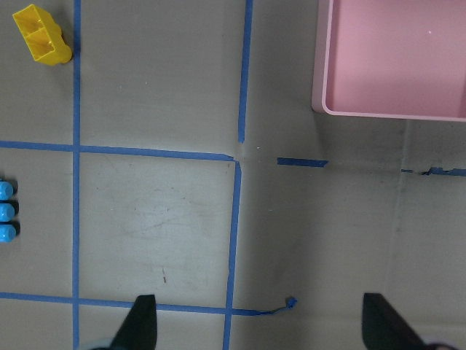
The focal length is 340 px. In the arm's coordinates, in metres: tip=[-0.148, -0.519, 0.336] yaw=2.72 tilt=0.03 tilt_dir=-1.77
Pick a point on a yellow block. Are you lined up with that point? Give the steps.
Yellow block: pixel (39, 29)
Spot straight below the gripper: (246, 194)
Gap right in the picture ≈ -0.259 m
Gap up in the picture ≈ 0.225 m
Picture right, in the arm's axes = (cos(yaw), sin(yaw)) = (cos(2.72), sin(2.72)) = (-0.912, 0.409)
Picture up, in the arm's axes = (-sin(yaw), cos(yaw)) = (-0.409, -0.912)
Move = gap right × picture right + gap up × picture up = -0.259 × (-0.912, 0.409) + 0.225 × (-0.409, -0.912) = (0.144, -0.311) m
Goal = tip + move = (-0.148, -0.519) + (0.144, -0.311) = (-0.004, -0.830) m
Length of the move = √(0.144² + (-0.311)²) = 0.343 m
Lined up (within 0.02 m)? 0.343 ≥ 0.02, so no
